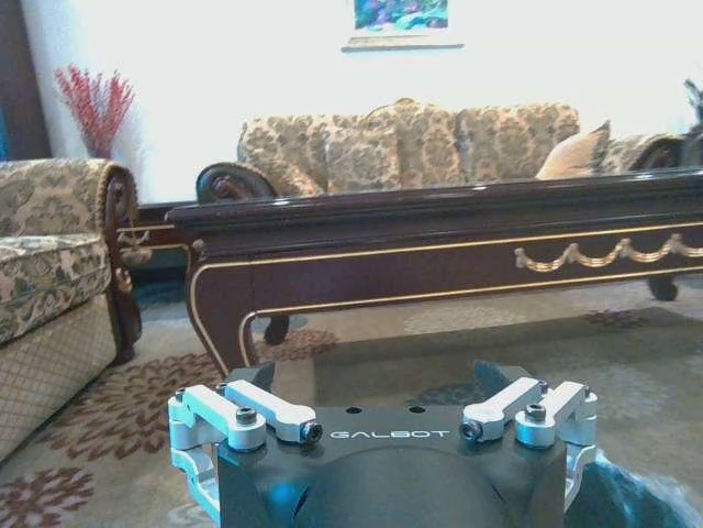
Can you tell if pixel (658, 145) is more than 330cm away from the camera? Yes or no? no
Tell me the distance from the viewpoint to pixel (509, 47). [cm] About 278.6cm from the camera.
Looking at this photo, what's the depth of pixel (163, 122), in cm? It's 263.2cm away.
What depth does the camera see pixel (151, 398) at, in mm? Roughly 1169mm.
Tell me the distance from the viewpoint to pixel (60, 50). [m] That's 2.501m.
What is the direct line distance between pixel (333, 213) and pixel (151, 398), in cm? Best guess: 79.8cm.
